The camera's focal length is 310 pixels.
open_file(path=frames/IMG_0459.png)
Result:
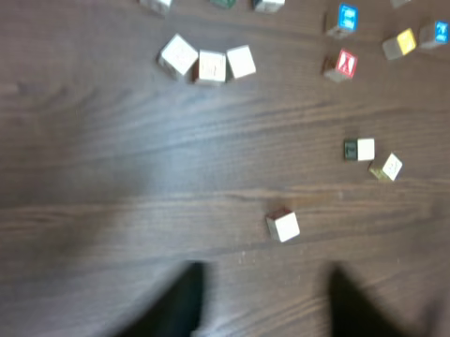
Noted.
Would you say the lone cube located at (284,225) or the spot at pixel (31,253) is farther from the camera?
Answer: the lone cube located at (284,225)
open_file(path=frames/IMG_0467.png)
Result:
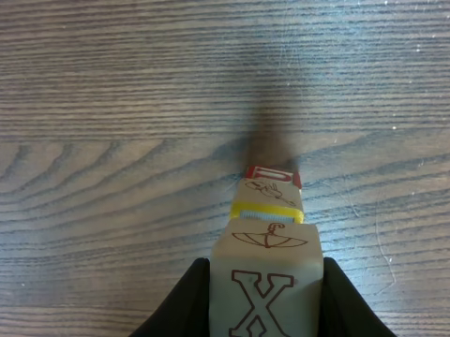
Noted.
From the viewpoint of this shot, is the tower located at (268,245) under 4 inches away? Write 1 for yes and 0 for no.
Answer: 1
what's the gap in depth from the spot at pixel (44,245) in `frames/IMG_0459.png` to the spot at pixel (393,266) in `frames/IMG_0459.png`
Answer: 6.2 inches
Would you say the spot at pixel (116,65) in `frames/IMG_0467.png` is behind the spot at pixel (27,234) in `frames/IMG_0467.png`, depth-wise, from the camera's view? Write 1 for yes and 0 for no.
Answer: 0
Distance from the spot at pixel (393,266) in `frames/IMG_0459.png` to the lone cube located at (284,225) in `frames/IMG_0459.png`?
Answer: 10.0 inches
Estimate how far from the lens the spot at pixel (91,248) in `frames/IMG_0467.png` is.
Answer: 8.5 inches
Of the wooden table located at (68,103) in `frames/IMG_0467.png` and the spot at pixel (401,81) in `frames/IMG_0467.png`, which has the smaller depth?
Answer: the spot at pixel (401,81) in `frames/IMG_0467.png`
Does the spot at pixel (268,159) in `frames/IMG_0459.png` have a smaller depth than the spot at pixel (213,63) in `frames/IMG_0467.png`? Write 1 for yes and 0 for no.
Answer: 0
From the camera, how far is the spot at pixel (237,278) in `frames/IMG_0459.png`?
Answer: 15.8 inches
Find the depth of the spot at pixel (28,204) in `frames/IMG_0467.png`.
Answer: 8.5 inches
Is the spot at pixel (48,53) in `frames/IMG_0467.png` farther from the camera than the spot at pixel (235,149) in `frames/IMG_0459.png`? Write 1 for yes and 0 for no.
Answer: 0
